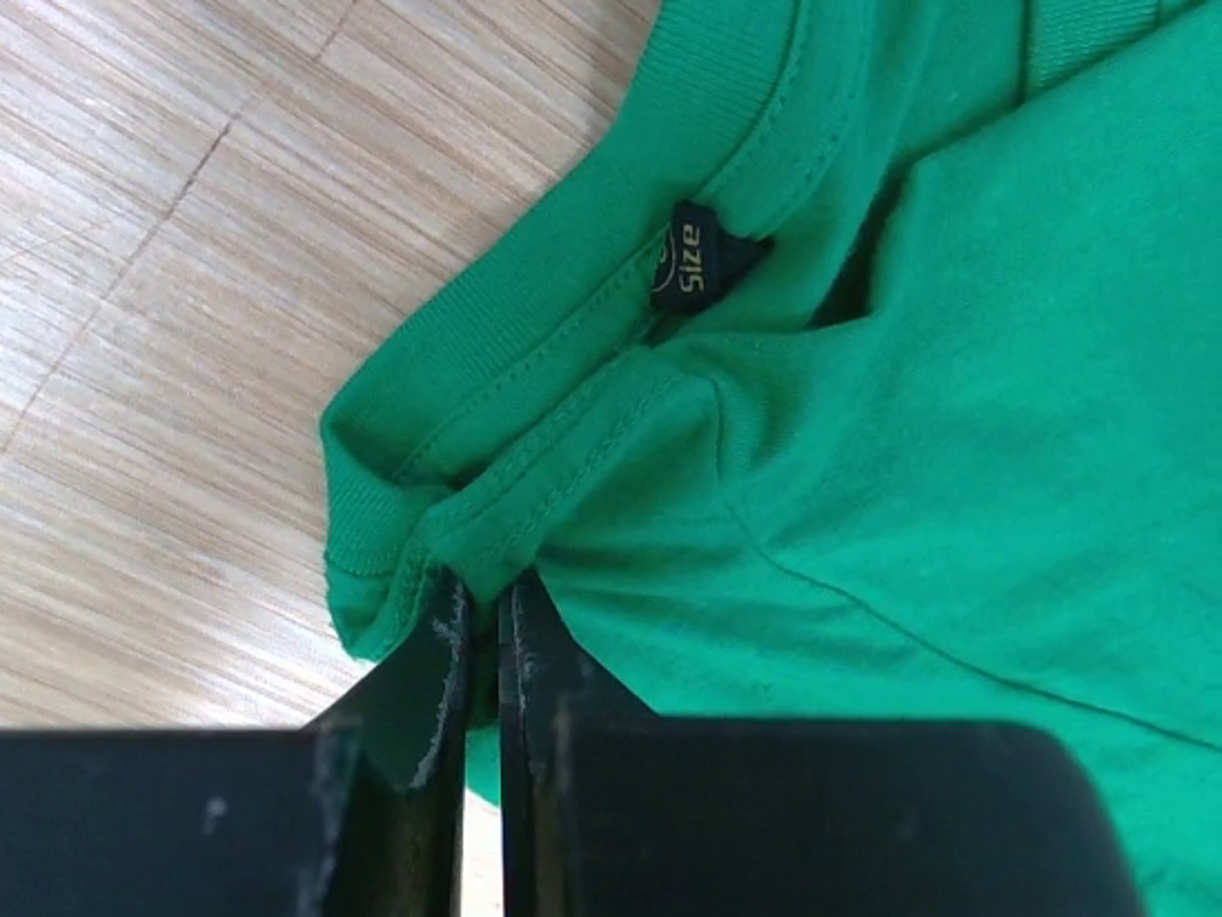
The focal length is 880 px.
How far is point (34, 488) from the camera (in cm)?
13.9
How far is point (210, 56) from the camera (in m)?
0.117
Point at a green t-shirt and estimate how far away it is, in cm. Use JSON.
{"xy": [866, 392], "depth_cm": 14.2}
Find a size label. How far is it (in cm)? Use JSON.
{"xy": [691, 261], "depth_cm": 12.9}
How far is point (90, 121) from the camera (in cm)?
11.9
